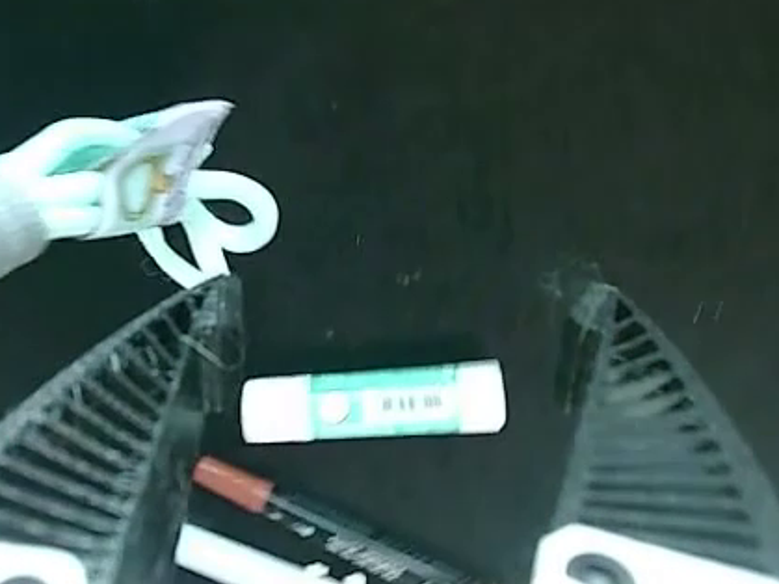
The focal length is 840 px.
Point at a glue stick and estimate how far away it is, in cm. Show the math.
Pixel: (369, 402)
Edges: (239, 409), (505, 396)
Size in the image = √((505 − 239)² + (409 − 396)²) = 266 px
Actual size ≈ 8.6 cm
Depth = focal length × actual size / size in the image = 840 × 8.6 / 266 = 27.2 cm
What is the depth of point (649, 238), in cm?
27.3
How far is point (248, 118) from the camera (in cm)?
28.7
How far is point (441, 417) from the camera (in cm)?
26.9
